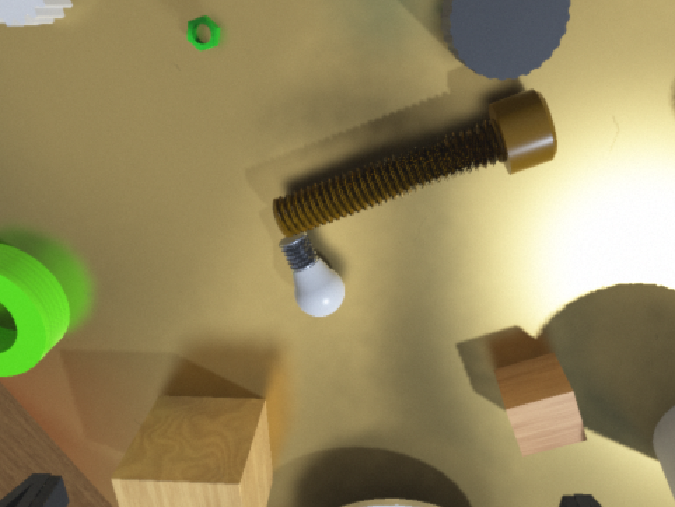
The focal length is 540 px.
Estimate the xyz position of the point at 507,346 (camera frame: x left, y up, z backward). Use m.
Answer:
(-0.075, -0.041, -0.232)

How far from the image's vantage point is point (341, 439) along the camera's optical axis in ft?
0.856

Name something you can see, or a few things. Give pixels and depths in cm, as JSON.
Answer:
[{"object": "nut", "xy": [193, 32], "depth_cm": 18.8}, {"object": "bolt", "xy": [500, 139], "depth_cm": 17.8}, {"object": "cube", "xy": [539, 405], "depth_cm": 21.1}, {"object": "cap", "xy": [506, 14], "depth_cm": 15.5}, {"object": "bulb", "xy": [311, 278], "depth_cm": 20.7}]

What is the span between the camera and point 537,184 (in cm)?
20.2

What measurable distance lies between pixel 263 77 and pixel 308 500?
0.696 feet

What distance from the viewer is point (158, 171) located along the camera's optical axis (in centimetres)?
21.2

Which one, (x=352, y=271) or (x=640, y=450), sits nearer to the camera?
(x=352, y=271)

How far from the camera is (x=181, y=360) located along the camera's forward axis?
0.249 meters

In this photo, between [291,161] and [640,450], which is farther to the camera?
[640,450]

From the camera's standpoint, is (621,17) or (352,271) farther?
(352,271)

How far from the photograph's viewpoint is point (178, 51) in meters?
0.194

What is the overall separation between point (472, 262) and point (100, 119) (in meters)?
0.153

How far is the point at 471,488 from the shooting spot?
0.268m

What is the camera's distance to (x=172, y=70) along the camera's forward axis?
0.197 metres

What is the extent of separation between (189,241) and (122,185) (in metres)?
0.033

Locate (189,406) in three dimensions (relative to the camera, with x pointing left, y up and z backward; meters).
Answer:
(0.069, -0.072, -0.250)

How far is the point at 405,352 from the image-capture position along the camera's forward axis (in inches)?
9.35

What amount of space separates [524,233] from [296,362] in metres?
0.114
